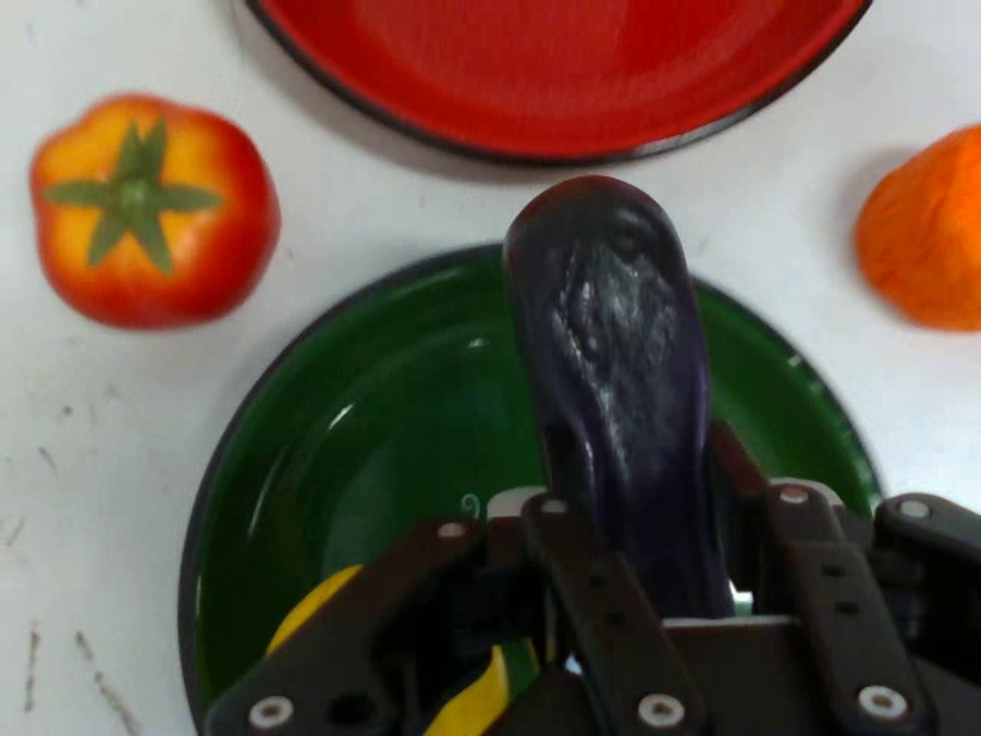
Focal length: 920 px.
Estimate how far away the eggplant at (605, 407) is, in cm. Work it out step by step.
True span ≈ 3.5 cm
Edge pixels: (538, 423), (708, 384)
Span in the image = √((708 − 538)² + (423 − 384)²) = 174 px
Depth = focal length × true span / span in the image = 920 × 3.5 / 174 = 18.5 cm
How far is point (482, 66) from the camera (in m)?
0.32
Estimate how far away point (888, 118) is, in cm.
32.6
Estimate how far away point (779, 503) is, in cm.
14.7
